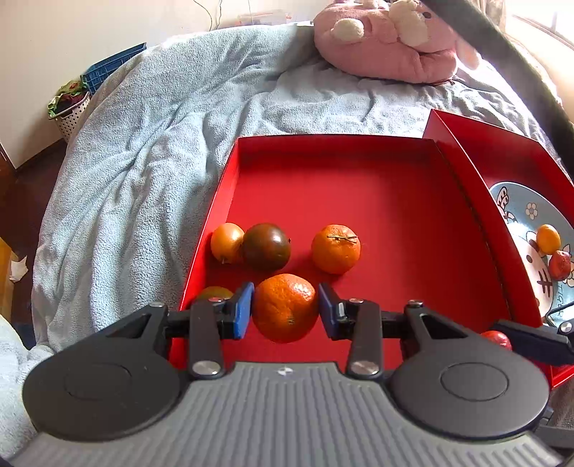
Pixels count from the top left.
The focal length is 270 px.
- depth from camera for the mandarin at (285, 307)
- 0.127 metres
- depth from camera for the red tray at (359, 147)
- 0.311 metres
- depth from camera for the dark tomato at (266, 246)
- 0.206 metres
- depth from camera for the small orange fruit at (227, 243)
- 0.216 metres
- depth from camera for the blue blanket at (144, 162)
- 0.365 metres
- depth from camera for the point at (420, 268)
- 0.217 metres
